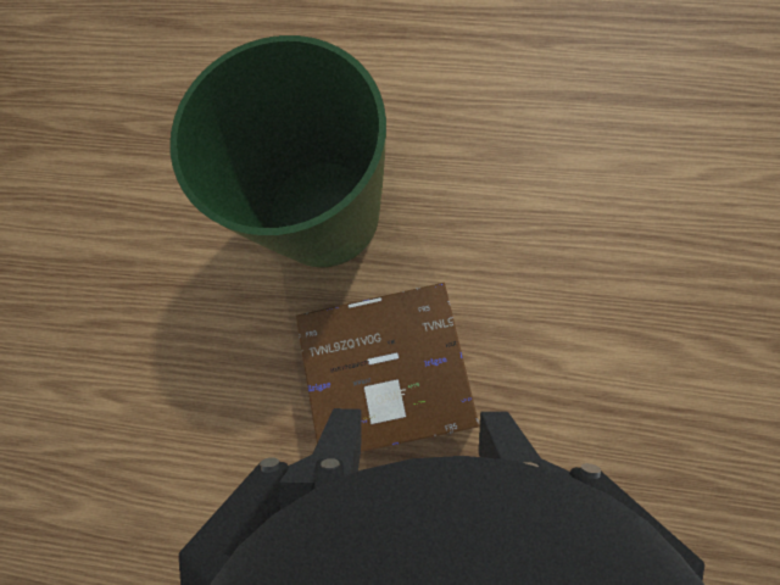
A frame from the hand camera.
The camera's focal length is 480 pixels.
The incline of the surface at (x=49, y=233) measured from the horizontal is 0 degrees.
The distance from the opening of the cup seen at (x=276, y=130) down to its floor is 0.074 metres.
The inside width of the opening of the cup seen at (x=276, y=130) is 0.073 metres.
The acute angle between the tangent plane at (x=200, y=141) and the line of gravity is 7 degrees.
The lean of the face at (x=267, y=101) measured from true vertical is 8 degrees.
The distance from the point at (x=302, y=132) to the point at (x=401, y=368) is 0.118 metres.
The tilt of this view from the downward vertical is 13 degrees.
